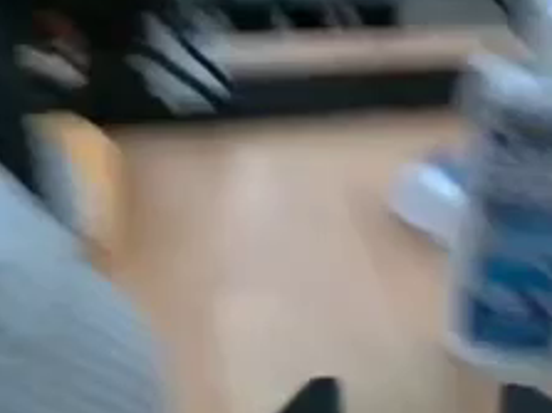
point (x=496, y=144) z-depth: 32.7 cm
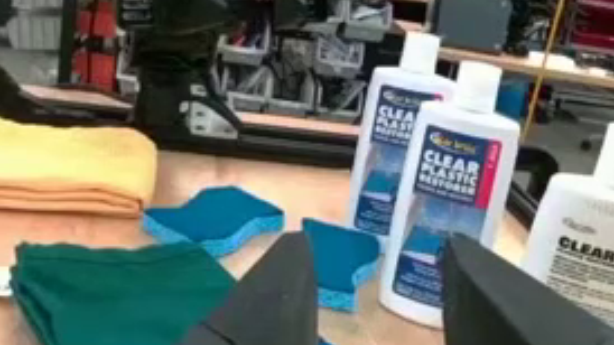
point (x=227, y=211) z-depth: 60.1 cm
